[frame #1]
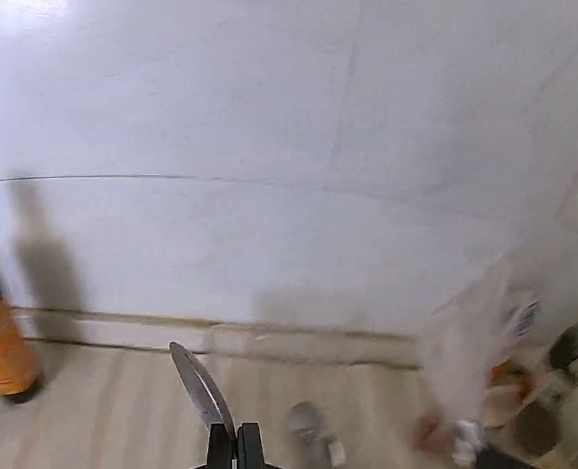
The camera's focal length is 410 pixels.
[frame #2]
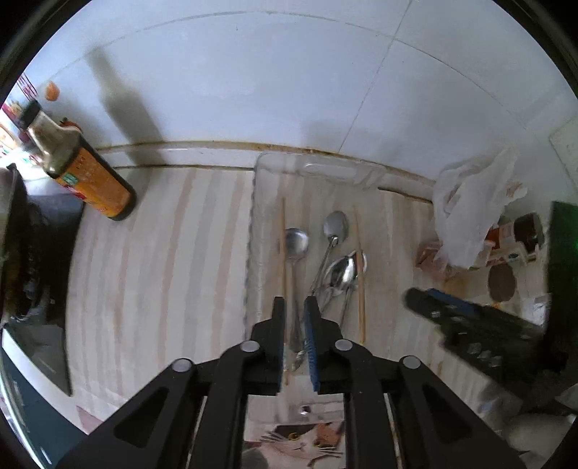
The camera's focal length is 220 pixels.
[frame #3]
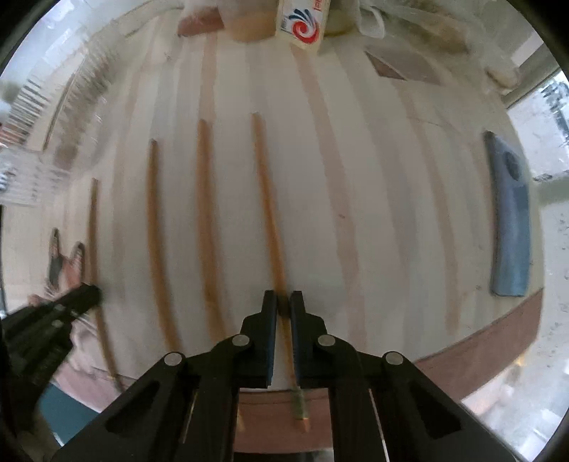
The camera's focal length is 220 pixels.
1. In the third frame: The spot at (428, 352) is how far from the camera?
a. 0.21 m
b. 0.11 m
b
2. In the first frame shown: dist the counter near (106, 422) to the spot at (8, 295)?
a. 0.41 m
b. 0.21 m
b
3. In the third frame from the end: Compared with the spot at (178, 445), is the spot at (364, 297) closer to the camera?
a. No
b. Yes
a
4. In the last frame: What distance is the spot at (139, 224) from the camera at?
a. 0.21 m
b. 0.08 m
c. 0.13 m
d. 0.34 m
c
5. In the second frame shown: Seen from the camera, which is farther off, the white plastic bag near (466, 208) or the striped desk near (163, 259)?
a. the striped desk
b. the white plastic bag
a
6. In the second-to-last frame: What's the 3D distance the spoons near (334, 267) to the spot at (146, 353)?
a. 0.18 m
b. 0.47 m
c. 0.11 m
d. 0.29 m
d
